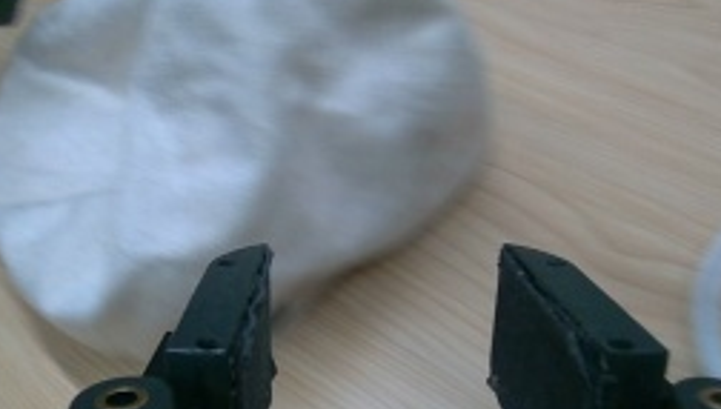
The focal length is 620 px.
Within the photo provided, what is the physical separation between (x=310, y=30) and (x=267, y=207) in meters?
0.048

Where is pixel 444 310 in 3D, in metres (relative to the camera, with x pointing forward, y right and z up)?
(0.203, 0.027, -0.035)

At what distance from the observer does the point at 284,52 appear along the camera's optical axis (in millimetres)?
162

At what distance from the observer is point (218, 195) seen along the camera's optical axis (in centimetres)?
15.7

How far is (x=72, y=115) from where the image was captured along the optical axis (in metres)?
0.246

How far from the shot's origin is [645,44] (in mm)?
292

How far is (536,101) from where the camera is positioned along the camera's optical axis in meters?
0.272

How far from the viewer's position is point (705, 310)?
0.625ft

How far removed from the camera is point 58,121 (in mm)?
245

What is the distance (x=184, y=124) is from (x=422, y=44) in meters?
0.071

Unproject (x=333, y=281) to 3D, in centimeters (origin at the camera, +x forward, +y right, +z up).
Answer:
(21.5, -1.0, -2.7)

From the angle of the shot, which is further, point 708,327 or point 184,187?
point 708,327

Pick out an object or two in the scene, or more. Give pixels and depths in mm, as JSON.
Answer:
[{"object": "cap", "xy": [241, 112], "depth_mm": 160}]

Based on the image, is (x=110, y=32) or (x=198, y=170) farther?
(x=110, y=32)

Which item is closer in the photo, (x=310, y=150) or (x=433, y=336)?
(x=310, y=150)

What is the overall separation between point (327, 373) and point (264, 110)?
8.4 centimetres

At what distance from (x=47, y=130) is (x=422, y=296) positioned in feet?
0.525

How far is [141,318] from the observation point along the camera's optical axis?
162 millimetres
